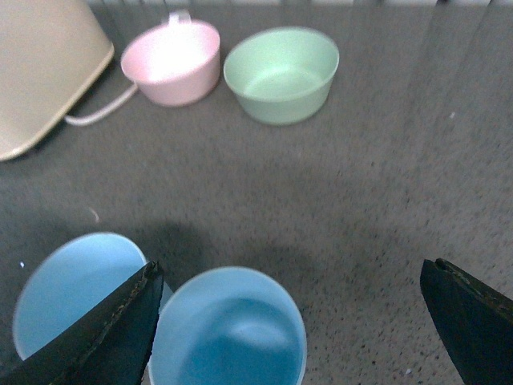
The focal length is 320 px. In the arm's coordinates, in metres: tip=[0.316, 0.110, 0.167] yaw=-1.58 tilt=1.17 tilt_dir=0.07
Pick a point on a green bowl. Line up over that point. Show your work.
Green bowl: pixel (280, 71)
Spot straight below the gripper: (296, 325)
Error right in the image: about -0.003 m
Error up in the image: about 0.309 m
Image right, in the arm's axes = (cos(yaw), sin(yaw)) = (cos(-1.58), sin(-1.58)) = (-0.009, -1.000)
Image up, in the arm's axes = (-sin(yaw), cos(yaw)) = (1.000, -0.009)
Move = error right * image right + error up * image up = -0.003 * (-0.009, -1.000) + 0.309 * (1.000, -0.009) = (0.309, 0.000) m
New position = tip + move = (0.316, 0.110) + (0.309, 0.000) = (0.625, 0.110) m
Length of the move = sqrt(0.309^2 + 0.000^2) = 0.309 m
Already lined up (within 0.02 m)? 0.309 >= 0.02, so no
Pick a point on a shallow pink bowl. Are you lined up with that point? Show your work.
Shallow pink bowl: pixel (173, 62)
Spot straight below the gripper: (296, 325)
Error right in the image: about -0.144 m
Error up in the image: about 0.354 m
Image right, in the arm's axes = (cos(yaw), sin(yaw)) = (cos(-1.58), sin(-1.58)) = (-0.009, -1.000)
Image up, in the arm's axes = (-sin(yaw), cos(yaw)) = (1.000, -0.009)
Move = error right * image right + error up * image up = -0.144 * (-0.009, -1.000) + 0.354 * (1.000, -0.009) = (0.355, 0.141) m
New position = tip + move = (0.316, 0.110) + (0.355, 0.141) = (0.671, 0.251) m
Length of the move = sqrt(0.355^2 + 0.141^2) = 0.382 m
Lined up (within 0.02 m)? 0.382 >= 0.02, so no
